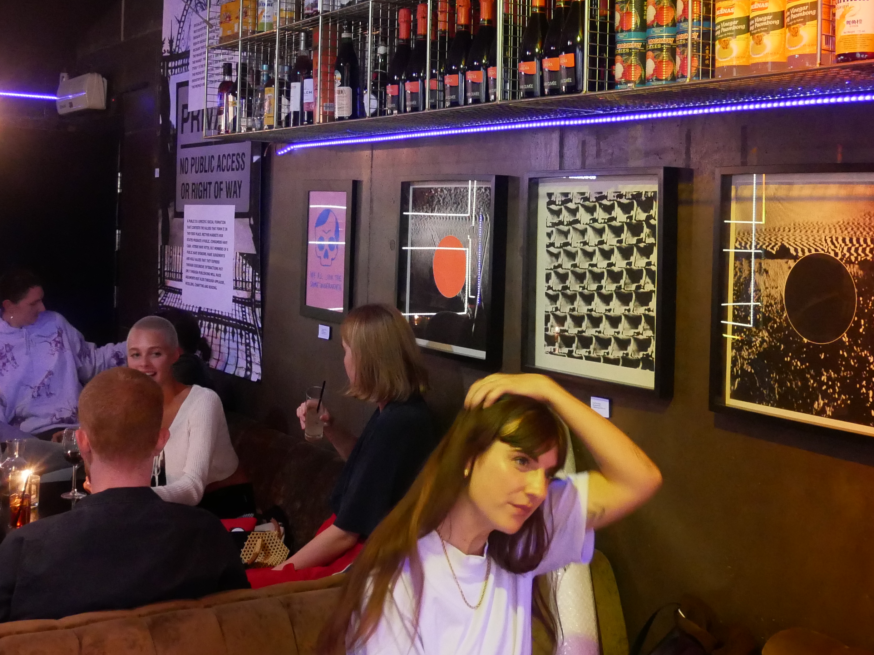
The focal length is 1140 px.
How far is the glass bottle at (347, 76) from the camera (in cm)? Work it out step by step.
Edge pixels: (348, 32), (348, 119)
Physical size ≈ 26.1 cm
Apparent size = 119 - 32 = 87 px
Depth = focal length · physical size / apparent size = 1140 · 26.1 / 87 = 342.0 cm
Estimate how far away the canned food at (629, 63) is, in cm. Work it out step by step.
Edge pixels: (630, 31), (627, 88)
Physical size ≈ 12.1 cm
Apparent size = √((630 - 627)² + (88 - 31)²) = 57 px
Depth = focal length · physical size / apparent size = 1140 · 12.1 / 57 = 242.0 cm
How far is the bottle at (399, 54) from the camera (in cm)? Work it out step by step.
Edge pixels: (404, 7), (394, 114)
Physical size ≈ 30.7 cm
Apparent size = √((404 - 394)² + (114 - 7)²) = 107 px
Depth = focal length · physical size / apparent size = 1140 · 30.7 / 107 = 327.1 cm
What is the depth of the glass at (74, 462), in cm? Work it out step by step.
Edge pixels: (69, 428), (78, 501)
Physical size ≈ 20.8 cm
Apparent size = √((78 - 69)² + (501 - 428)²) = 74 px
Depth = focal length · physical size / apparent size = 1140 · 20.8 / 74 = 320.4 cm
